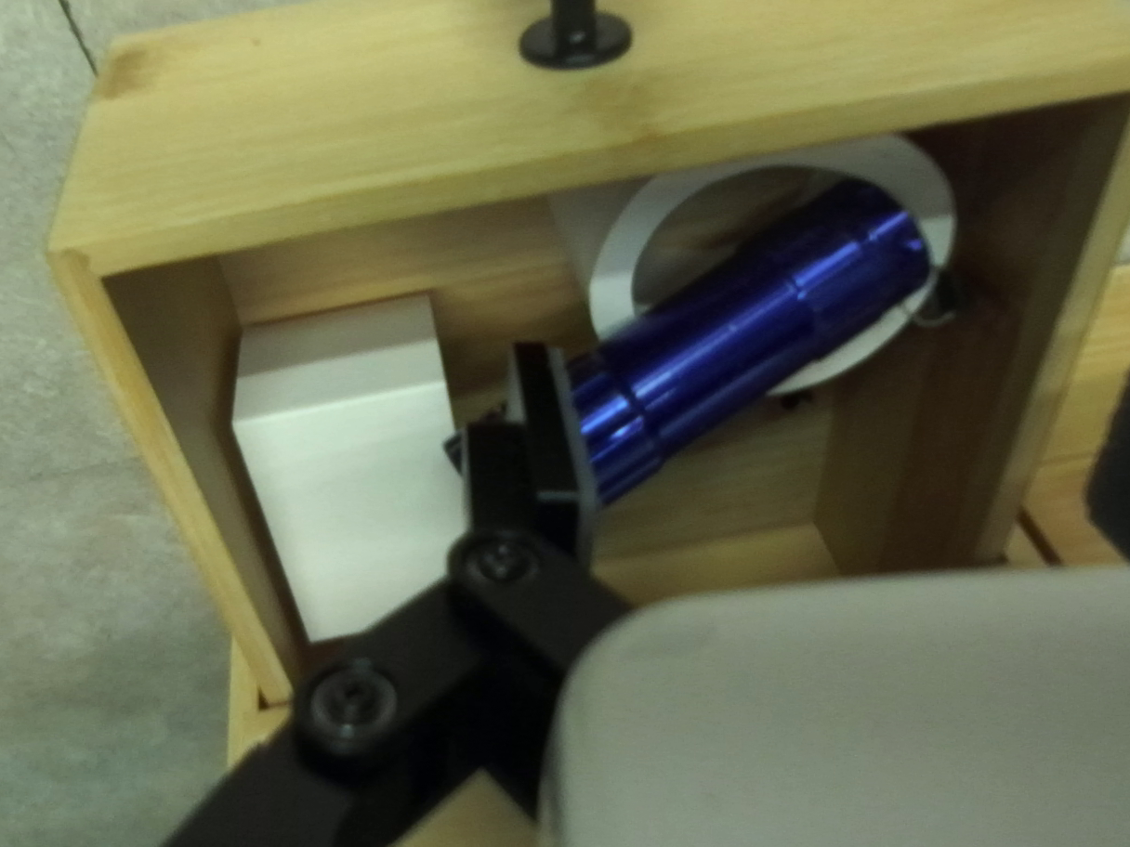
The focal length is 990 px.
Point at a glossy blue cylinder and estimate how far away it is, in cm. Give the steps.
Pixel: (835, 263)
Edges: (699, 276), (775, 386)
Apparent size = √((775 − 699)² + (386 − 276)²) = 134 px
True size ≈ 2.3 cm
Depth = focal length × true size ÷ apparent size = 990 × 2.3 ÷ 134 = 17.0 cm
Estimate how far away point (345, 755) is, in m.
0.091
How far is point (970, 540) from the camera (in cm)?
20.4
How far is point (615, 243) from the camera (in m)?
0.168
